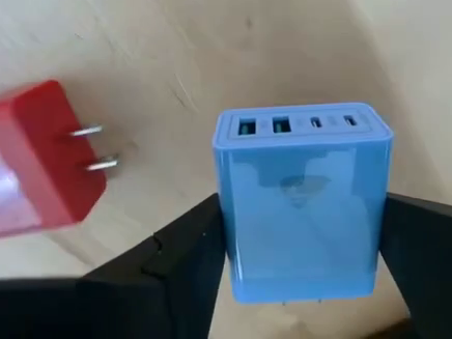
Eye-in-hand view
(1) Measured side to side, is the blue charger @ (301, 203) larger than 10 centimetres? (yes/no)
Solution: no
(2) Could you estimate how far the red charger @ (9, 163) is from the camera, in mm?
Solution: 100 millimetres
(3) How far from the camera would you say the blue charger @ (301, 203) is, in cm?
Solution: 9.0 centimetres
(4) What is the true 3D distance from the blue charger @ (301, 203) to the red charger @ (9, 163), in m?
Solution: 0.087 metres
